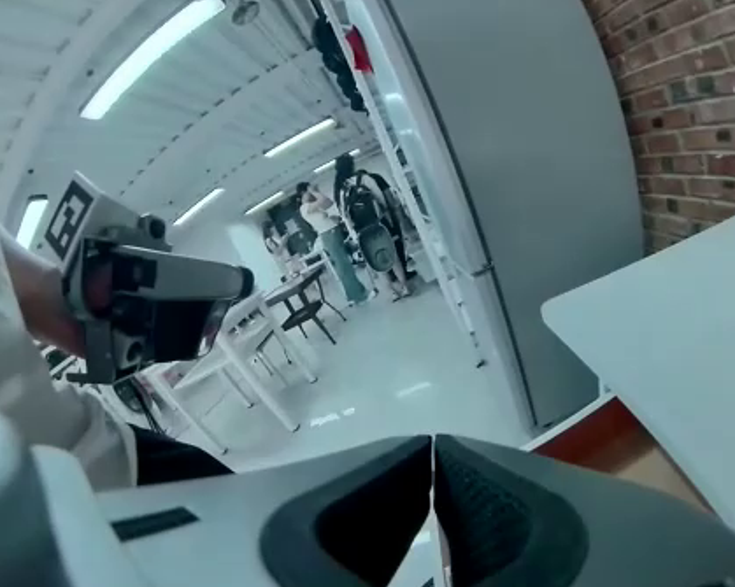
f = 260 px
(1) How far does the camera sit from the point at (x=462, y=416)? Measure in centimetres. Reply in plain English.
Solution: Approximately 103.7 centimetres.
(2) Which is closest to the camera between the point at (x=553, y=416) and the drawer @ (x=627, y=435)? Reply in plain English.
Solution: Looks like the drawer @ (x=627, y=435).
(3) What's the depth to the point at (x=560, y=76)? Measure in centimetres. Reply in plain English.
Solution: Estimated at 41.8 centimetres.
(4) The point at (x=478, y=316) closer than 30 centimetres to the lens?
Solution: no
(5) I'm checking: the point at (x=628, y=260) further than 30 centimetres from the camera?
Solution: yes
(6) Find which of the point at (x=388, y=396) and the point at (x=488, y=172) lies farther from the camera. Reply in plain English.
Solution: The point at (x=388, y=396) is farther.
